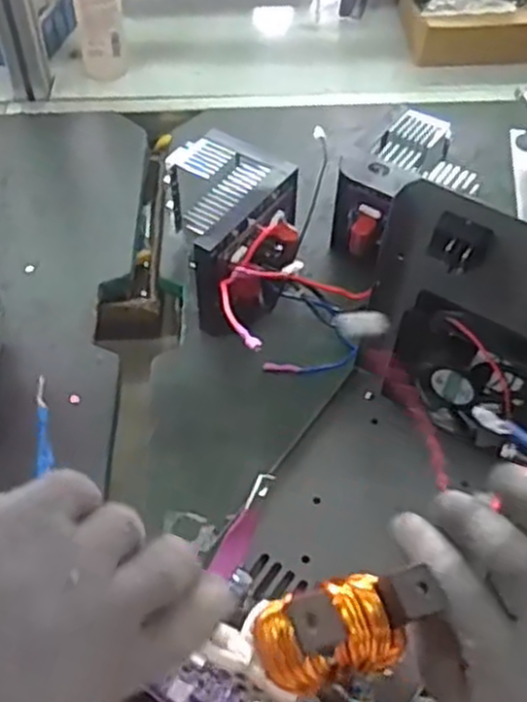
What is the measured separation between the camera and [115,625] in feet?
0.87

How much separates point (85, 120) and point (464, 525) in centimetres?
66.8

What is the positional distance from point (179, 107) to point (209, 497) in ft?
1.62

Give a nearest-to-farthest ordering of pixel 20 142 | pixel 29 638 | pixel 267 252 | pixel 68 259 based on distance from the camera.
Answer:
pixel 29 638, pixel 267 252, pixel 68 259, pixel 20 142

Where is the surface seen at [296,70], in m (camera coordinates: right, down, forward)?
(0.038, -0.341, 0.914)

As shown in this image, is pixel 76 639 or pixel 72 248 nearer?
pixel 76 639

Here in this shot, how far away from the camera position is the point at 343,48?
953 millimetres

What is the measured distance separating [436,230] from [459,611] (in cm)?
23.1

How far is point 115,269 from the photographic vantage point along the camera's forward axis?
27.05 inches

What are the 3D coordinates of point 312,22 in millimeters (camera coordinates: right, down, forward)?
(63, -436, 1001)

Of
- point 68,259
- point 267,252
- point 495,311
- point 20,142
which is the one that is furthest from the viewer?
point 20,142

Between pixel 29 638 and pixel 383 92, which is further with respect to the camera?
pixel 383 92

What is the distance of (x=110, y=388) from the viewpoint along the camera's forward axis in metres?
0.61

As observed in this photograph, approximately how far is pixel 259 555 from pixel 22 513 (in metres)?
0.27

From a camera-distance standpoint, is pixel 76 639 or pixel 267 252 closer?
pixel 76 639

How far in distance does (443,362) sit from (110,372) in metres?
0.27

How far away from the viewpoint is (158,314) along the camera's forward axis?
0.73 metres

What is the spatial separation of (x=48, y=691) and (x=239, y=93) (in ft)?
2.43

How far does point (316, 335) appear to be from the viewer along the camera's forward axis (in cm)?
64.0

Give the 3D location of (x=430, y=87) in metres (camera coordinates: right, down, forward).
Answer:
(0.183, -0.294, 0.855)

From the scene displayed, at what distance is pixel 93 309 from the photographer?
0.66 meters

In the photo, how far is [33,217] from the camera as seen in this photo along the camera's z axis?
72.5 centimetres

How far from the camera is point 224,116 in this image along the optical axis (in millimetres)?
824
